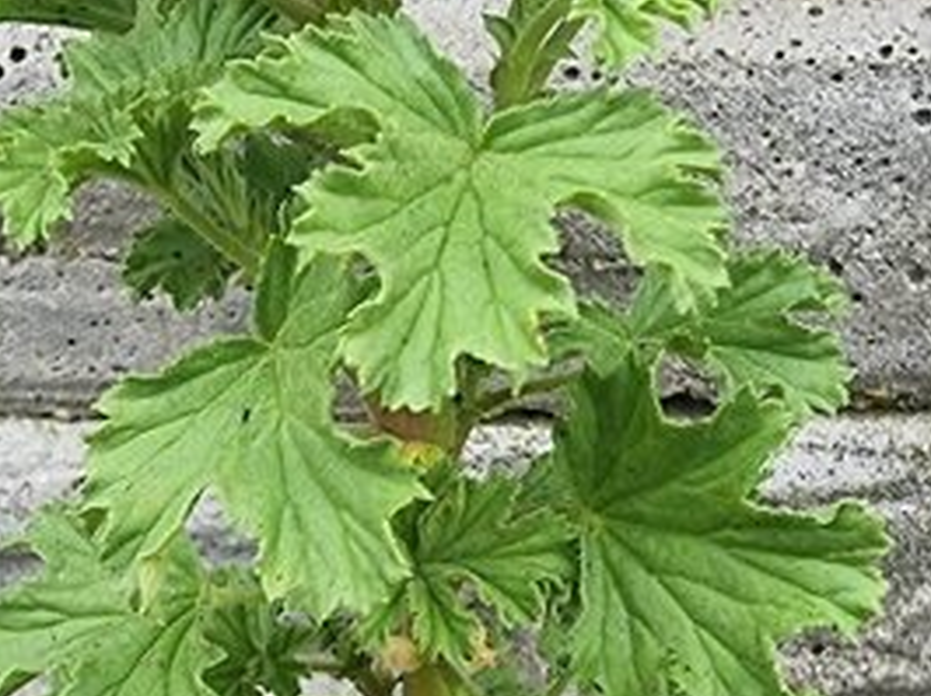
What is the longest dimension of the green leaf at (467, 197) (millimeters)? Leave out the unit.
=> 51
